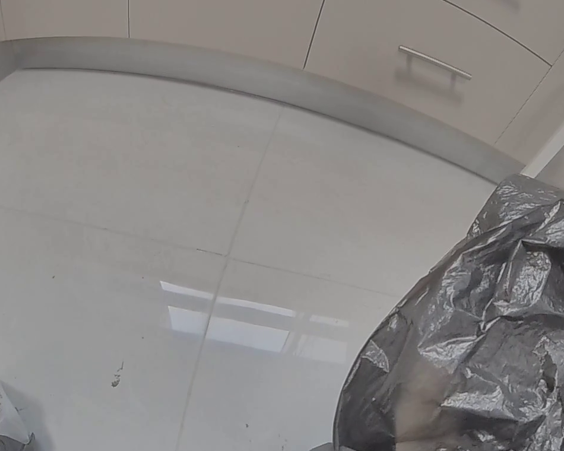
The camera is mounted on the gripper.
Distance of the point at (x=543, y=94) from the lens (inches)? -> 19.5in.
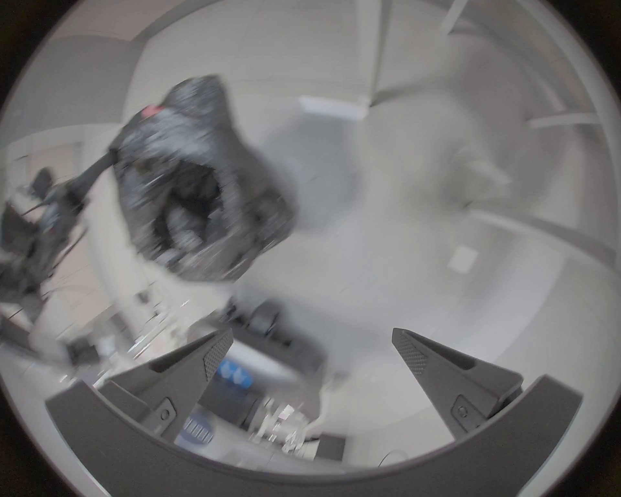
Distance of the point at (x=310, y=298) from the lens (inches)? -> 19.3in.
